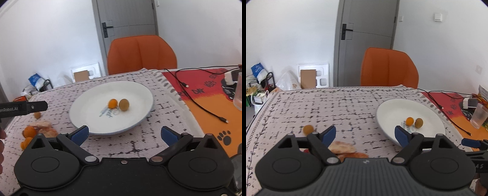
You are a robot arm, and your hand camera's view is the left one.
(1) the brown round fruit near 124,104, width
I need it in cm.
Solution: 2.6
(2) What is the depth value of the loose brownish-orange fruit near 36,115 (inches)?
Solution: 11.5
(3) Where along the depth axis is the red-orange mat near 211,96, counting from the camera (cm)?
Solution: 28.3
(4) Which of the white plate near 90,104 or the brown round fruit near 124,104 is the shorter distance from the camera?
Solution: brown round fruit
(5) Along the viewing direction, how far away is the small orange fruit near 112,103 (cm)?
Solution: 28.6
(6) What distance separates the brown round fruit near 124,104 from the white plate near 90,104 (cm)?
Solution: 10.3
